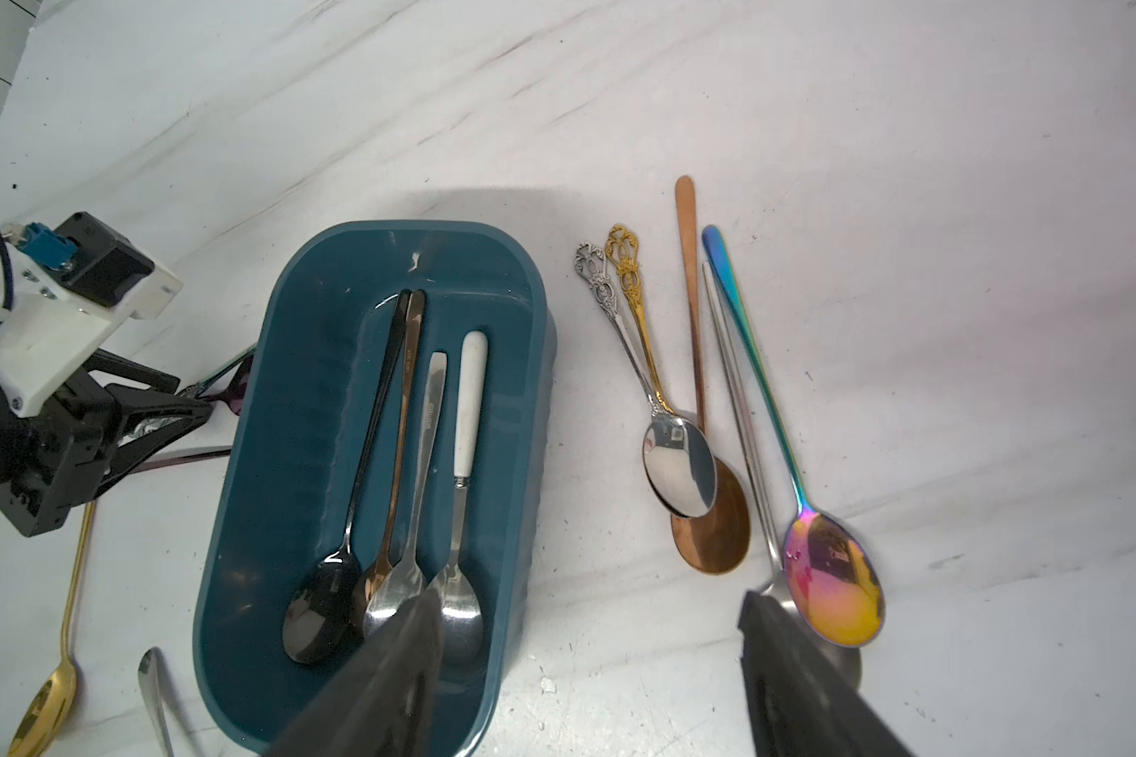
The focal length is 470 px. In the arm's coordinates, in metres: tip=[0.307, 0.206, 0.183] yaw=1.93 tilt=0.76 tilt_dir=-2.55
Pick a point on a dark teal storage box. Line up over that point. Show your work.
Dark teal storage box: pixel (325, 323)
Where the gripper would land: (659, 540)
Error right in the picture ≈ -0.200 m
Error up in the picture ≈ 0.118 m
Picture right, in the arm's axes = (cos(yaw), sin(yaw)) = (cos(1.93), sin(1.93)) = (-0.352, 0.936)
Picture up, in the arm's axes = (-sin(yaw), cos(yaw)) = (-0.936, -0.352)
Move = error right * picture right + error up * picture up = -0.200 * (-0.352, 0.936) + 0.118 * (-0.936, -0.352) = (-0.040, -0.229) m
Goal = tip + move = (0.307, 0.206) + (-0.040, -0.229) = (0.267, -0.023) m
Length of the move = sqrt((-0.040)^2 + (-0.229)^2) = 0.232 m
Lined up before the move (within 0.02 m)? 0.232 >= 0.02, so no
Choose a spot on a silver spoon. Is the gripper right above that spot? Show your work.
Silver spoon: pixel (679, 460)
Where the gripper would land: (659, 540)
Error right in the picture ≈ 0.013 m
Error up in the picture ≈ 0.039 m
Picture right, in the arm's axes = (cos(yaw), sin(yaw)) = (cos(1.93), sin(1.93)) = (-0.352, 0.936)
Picture up, in the arm's axes = (-sin(yaw), cos(yaw)) = (-0.936, -0.352)
Move = error right * picture right + error up * picture up = 0.013 * (-0.352, 0.936) + 0.039 * (-0.936, -0.352) = (-0.041, -0.002) m
Goal = tip + move = (0.307, 0.206) + (-0.041, -0.002) = (0.266, 0.204) m
Length of the move = sqrt((-0.041)^2 + (-0.002)^2) = 0.041 m
Lined up (within 0.02 m)? 0.041 >= 0.02, so no
